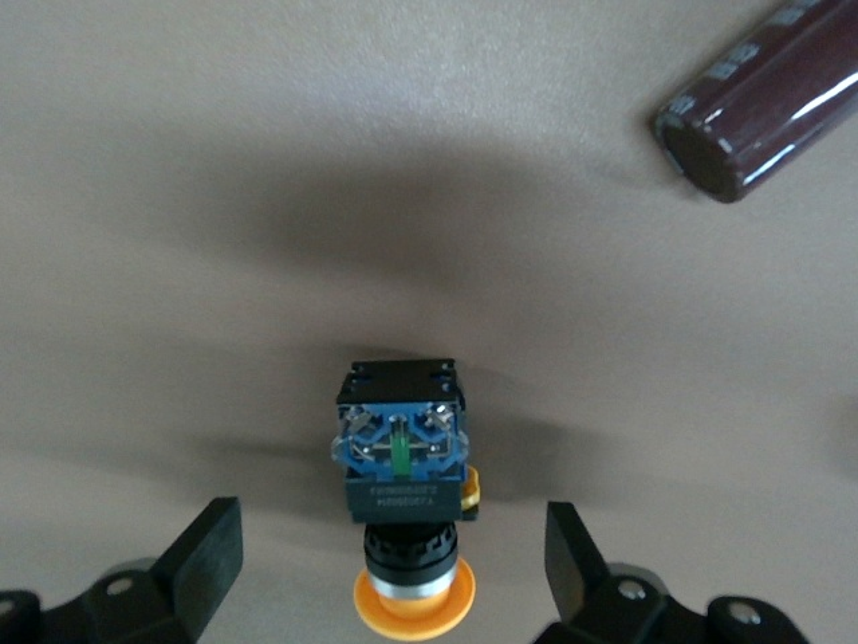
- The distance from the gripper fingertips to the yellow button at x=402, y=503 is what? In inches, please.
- 0.9 inches
